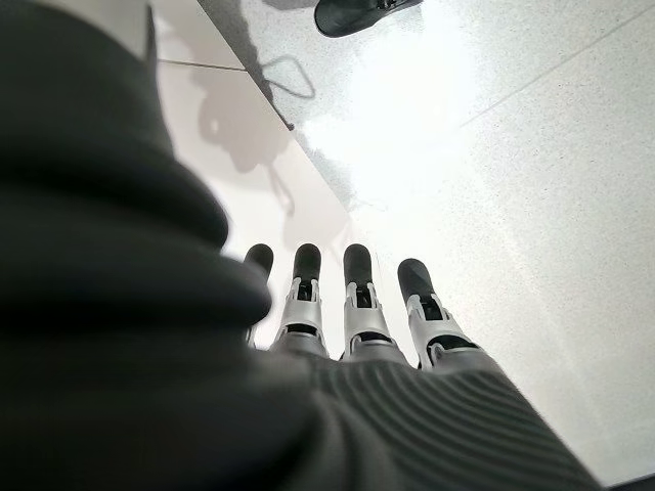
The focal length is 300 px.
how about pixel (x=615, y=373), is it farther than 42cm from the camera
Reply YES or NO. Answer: YES.
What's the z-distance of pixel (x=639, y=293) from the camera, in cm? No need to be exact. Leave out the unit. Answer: 63
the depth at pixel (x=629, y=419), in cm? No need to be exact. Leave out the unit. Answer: 80
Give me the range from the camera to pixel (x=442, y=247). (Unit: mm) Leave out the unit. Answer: 648
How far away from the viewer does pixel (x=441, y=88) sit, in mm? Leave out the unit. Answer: 519
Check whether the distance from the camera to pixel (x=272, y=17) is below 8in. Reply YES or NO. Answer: NO.
